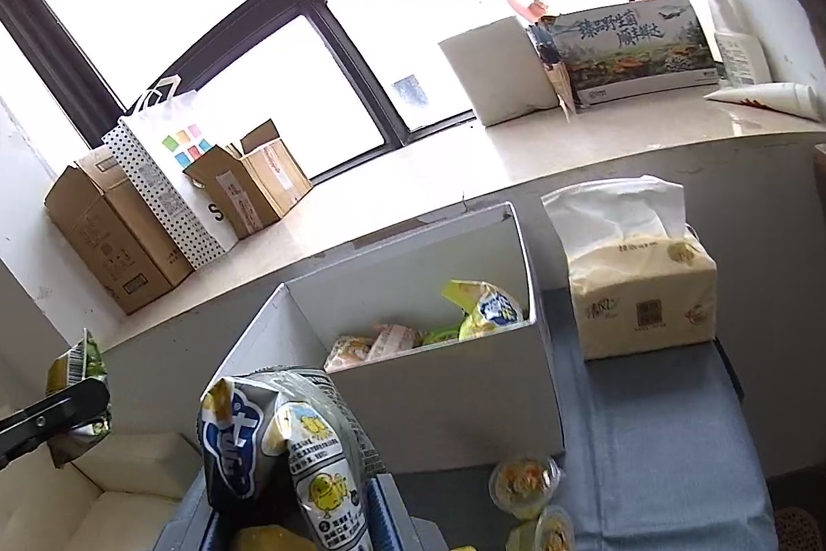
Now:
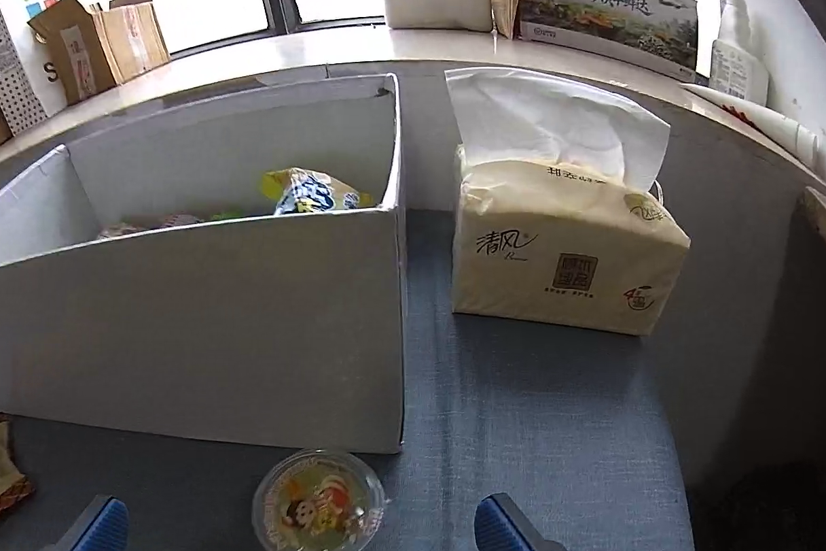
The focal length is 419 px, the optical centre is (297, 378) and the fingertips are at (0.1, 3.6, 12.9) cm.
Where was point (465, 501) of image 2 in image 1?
[606, 470]
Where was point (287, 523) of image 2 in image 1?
[510, 492]
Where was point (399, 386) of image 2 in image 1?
[558, 415]
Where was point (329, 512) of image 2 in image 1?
[531, 481]
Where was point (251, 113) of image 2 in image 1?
[423, 247]
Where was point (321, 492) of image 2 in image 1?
[525, 472]
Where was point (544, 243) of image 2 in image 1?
[625, 301]
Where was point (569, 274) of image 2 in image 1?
[646, 315]
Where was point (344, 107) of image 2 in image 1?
[483, 232]
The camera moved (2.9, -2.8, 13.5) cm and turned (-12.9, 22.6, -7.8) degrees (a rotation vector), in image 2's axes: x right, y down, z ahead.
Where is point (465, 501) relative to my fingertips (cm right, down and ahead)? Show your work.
In image 1: (606, 470)
Lens distortion: too large to triangulate
Depth ≈ 16.5 cm
Right of the camera ≈ 7.3 cm
Down from the camera ≈ 5.3 cm
From the fingertips = (right, down, depth) − fingertips = (7.3, 5.3, 16.5) − (0.1, 3.6, 12.9) = (7.2, 1.7, 3.6) cm
Would closing now pinch that exact spot? no
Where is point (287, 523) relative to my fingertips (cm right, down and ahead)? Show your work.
In image 1: (510, 492)
Lens distortion: too large to triangulate
Depth ≈ 14.5 cm
Right of the camera ≈ -0.3 cm
Down from the camera ≈ 5.2 cm
From the fingertips = (right, down, depth) − fingertips = (-0.3, 5.2, 14.5) − (0.1, 3.6, 12.9) = (-0.4, 1.6, 1.6) cm
Would closing now pinch that exact spot? no
